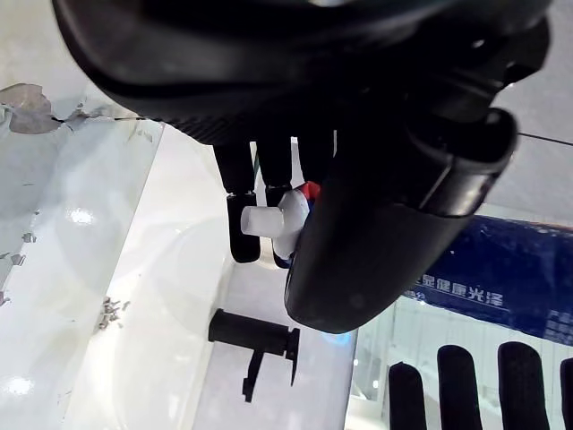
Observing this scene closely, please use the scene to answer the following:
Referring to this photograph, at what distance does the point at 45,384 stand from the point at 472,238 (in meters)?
0.228

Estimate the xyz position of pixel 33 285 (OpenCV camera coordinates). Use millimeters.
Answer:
(-131, 28, 132)

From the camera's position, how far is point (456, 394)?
0.431ft

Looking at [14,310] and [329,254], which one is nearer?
[329,254]

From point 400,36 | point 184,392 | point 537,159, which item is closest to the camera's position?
point 400,36

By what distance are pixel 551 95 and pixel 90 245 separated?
0.728m

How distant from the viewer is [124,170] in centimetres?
17.7

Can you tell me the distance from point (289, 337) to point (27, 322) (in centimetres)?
43.1

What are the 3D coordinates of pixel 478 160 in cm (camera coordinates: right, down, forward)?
(2.8, -1.0, 4.2)

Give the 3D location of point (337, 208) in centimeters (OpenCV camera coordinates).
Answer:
(0.8, -0.4, 5.3)

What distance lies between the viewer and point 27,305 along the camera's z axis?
0.131 metres

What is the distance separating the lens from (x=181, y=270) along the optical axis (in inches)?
19.34

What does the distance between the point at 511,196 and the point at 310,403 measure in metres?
0.624

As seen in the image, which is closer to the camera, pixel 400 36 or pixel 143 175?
pixel 400 36

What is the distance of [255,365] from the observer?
0.446m

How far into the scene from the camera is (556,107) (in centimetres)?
50.5

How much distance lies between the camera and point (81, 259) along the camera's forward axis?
0.162 m

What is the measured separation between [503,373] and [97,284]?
0.237 meters

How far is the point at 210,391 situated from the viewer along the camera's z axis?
0.552 m

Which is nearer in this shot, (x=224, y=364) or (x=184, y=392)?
(x=184, y=392)

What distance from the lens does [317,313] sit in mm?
74

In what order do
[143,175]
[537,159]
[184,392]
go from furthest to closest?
1. [537,159]
2. [184,392]
3. [143,175]

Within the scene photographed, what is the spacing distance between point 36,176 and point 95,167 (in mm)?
30
